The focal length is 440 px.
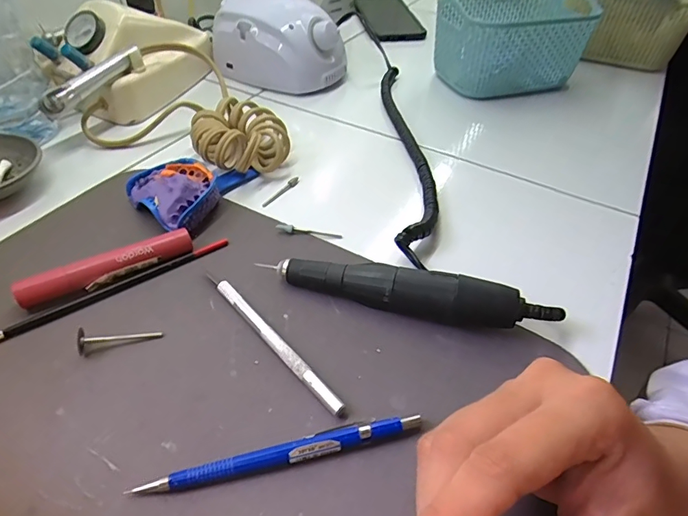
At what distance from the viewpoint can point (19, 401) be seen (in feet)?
0.770

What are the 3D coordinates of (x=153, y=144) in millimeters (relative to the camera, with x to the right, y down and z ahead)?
(-183, -108, 427)

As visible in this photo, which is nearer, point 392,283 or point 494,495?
point 494,495

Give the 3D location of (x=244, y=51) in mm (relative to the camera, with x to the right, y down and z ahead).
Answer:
(-110, -229, 494)

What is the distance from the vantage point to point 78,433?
22.3 centimetres

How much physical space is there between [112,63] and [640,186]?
2.777 feet

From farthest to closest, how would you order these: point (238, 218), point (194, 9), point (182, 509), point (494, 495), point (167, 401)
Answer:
point (194, 9) > point (238, 218) > point (167, 401) > point (182, 509) > point (494, 495)

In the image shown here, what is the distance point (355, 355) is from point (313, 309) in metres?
0.042

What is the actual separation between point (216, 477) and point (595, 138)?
684 millimetres

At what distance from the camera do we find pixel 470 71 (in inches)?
19.12

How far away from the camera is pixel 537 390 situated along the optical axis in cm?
15.9

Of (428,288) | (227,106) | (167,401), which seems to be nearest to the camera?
(167,401)

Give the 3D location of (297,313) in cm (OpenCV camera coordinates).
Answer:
(-2.9, 3.5, 28.0)

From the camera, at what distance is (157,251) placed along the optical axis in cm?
29.8

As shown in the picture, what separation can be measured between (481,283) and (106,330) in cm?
22.6

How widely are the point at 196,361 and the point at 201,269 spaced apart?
0.230 feet

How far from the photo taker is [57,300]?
28.0 centimetres

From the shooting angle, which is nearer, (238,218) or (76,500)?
(76,500)

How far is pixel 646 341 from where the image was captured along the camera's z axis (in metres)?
1.291

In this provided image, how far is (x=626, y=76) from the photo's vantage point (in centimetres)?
57.9

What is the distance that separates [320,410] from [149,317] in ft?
0.406

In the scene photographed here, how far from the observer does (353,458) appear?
217mm

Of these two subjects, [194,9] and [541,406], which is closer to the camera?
[541,406]
